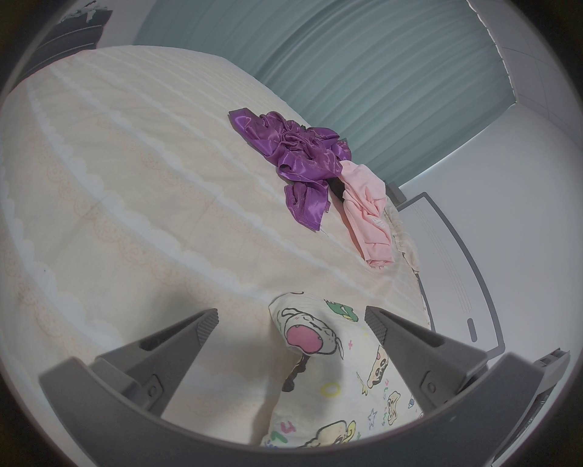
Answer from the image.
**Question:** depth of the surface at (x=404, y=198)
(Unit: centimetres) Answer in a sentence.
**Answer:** The surface at (x=404, y=198) lies at roughly 140.7 centimetres from the camera.

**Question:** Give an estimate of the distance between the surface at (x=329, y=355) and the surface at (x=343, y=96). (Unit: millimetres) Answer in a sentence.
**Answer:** The straight-line distance between the surface at (x=329, y=355) and the surface at (x=343, y=96) is 1549 millimetres.

